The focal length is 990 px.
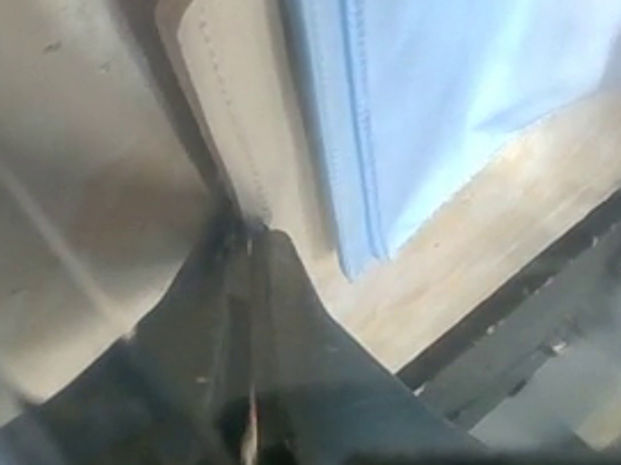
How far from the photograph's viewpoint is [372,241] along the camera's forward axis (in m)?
0.192

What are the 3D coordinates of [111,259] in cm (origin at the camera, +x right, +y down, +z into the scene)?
(-2.7, 0.4, 13.4)

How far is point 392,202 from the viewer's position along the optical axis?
0.184 meters

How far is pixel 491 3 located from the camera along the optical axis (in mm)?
146

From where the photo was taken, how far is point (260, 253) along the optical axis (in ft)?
0.430

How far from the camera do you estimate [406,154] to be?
0.171 metres

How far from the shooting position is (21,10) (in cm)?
8.8

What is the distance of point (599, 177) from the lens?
30.3 centimetres

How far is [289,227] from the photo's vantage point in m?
0.166

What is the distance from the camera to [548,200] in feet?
0.927

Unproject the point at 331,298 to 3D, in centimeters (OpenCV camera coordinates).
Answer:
(0.4, 1.3, 20.8)

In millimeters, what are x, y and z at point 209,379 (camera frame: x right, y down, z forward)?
(-9, 13, 90)

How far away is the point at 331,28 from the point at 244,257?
3.1cm
